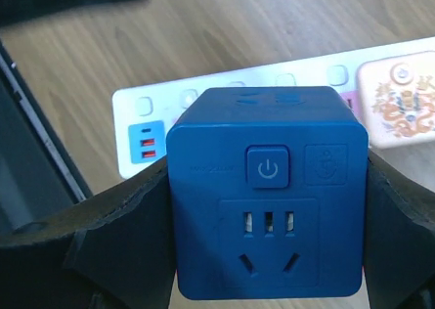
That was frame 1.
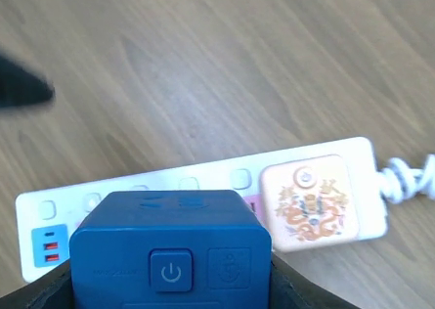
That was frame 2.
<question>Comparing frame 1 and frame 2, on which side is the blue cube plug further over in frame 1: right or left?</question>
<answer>right</answer>
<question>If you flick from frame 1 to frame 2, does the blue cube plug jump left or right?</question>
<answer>left</answer>
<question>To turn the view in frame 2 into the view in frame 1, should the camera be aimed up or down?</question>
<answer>down</answer>
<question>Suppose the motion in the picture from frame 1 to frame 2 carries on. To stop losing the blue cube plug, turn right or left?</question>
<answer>left</answer>
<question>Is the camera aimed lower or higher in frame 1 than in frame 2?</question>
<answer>lower</answer>
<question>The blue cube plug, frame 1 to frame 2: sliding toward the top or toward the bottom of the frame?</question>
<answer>toward the bottom</answer>
